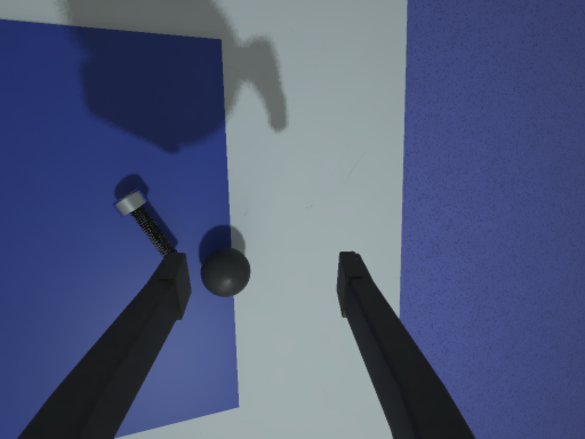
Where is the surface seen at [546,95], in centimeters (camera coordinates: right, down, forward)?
(94.0, -45.8, 131.4)

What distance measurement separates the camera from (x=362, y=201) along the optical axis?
34.4cm

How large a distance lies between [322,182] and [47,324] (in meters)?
0.248

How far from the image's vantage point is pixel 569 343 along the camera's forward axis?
1599 millimetres

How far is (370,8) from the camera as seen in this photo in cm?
31.5

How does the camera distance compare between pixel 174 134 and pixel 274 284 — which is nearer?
pixel 174 134

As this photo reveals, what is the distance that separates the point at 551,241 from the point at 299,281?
1531 millimetres

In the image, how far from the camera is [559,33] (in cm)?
128.7

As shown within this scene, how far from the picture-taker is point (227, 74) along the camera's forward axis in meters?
0.284

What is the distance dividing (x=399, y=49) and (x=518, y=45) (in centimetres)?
121.6

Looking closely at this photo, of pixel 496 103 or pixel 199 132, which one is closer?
pixel 199 132

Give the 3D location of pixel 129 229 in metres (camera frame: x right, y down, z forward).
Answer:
(-0.127, 0.008, 0.277)

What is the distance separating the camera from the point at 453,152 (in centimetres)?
121.2

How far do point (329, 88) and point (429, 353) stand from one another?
1274 millimetres

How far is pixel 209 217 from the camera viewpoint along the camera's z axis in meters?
0.296

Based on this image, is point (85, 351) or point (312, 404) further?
point (312, 404)

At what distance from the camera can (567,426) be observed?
1.697m
